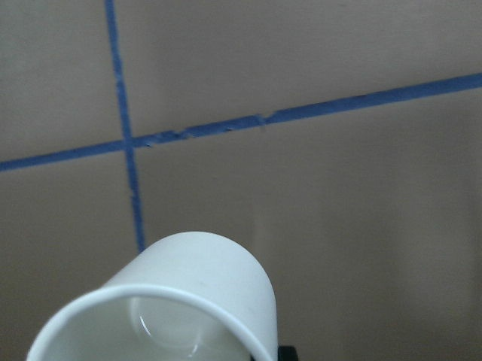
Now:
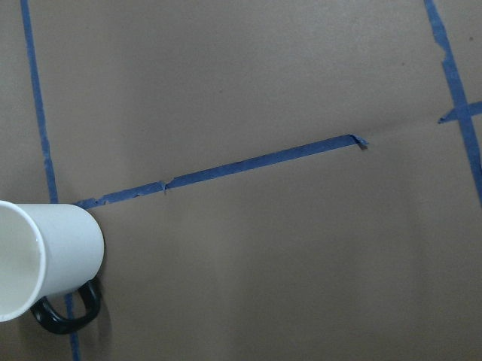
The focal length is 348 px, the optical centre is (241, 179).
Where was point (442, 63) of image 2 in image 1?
out of view
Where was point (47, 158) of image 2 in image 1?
[120, 81]
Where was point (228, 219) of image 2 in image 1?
[341, 165]
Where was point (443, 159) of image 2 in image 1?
out of view
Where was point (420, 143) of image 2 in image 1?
out of view
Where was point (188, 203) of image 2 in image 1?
[291, 142]
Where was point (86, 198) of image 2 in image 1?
[164, 130]
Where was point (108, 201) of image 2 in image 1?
[191, 135]
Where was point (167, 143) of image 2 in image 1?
[269, 68]
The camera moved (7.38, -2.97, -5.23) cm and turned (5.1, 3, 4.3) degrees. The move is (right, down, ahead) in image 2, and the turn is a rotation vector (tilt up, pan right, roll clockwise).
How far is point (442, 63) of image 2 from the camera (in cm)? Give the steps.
Match in image 1: out of view, so can't triangulate
Depth by eye ≈ 28.7 cm
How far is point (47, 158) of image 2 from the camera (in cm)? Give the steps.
Match in image 1: (120, 81)
Lens distortion: small
Corrected for the turn = (120, 81) rotated by (-5.1, -3, -4.3) degrees = (96, 122)
Disparity in x = 96 − 47 = 49 px
Pixels from centre = 96 − 241 = -145 px
Depth = (focal length × move right − pixels from centre × move ahead) ÷ disparity = (348 × 7.38 − (-145) × (-5.23)) ÷ 49 = (2568.24 − 758.35) ÷ 49 = 1809.89 ÷ 49 = 36.9 cm
